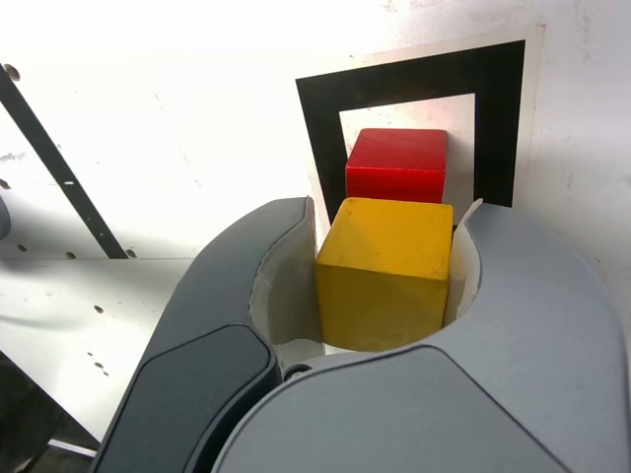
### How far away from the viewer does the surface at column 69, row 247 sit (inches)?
The camera is 12 in from the surface at column 69, row 247.

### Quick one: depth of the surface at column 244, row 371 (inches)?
Close to 3 in.

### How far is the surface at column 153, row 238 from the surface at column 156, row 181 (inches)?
It comes to 2 in.

